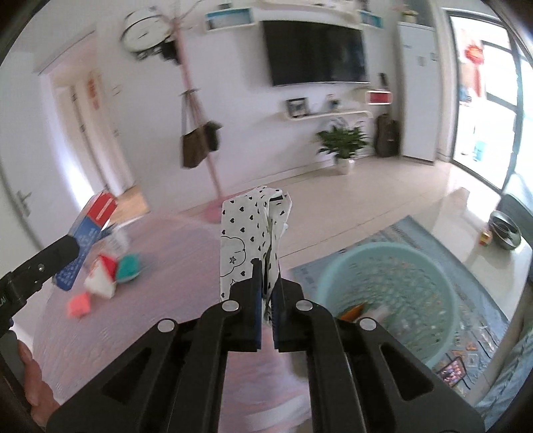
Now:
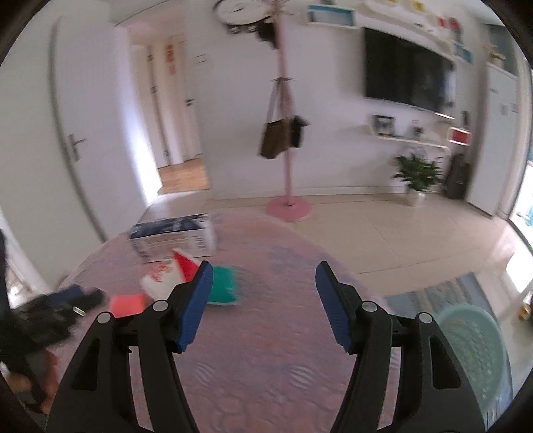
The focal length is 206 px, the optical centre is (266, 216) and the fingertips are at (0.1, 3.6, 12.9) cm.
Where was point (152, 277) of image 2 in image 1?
[89, 276]
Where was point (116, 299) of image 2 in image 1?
[71, 301]
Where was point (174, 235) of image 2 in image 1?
[99, 244]
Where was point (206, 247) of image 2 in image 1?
[121, 246]
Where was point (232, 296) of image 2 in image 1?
[133, 271]
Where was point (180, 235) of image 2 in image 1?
[102, 243]
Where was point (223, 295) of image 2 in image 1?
[127, 272]
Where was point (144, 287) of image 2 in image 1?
[85, 285]
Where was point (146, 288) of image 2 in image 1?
[87, 286]
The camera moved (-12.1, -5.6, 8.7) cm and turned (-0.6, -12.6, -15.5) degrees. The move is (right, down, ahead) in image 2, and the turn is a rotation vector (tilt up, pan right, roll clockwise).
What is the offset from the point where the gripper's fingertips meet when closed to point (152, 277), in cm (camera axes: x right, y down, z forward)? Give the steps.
Match in image 1: (89, 276)
Lens distortion: too large to triangulate
Estimated depth ≈ 22.5 cm
Right of the camera ≈ -14.4 cm
Down from the camera ≈ 7.8 cm
Offset = (right, down, depth) - fingertips = (-14.4, 7.8, 22.5) - (0.1, 3.6, 12.9) = (-14.5, 4.2, 9.6) cm
Between the fingers? no
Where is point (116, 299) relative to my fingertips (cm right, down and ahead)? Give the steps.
Match in image 1: (71, 301)
Lens distortion: too large to triangulate
Estimated depth ≈ 20.6 cm
Right of the camera ≈ -20.3 cm
Down from the camera ≈ 11.2 cm
Offset = (right, down, depth) - fingertips = (-20.3, 11.2, 20.6) - (0.1, 3.6, 12.9) = (-20.4, 7.6, 7.7) cm
Between the fingers? no
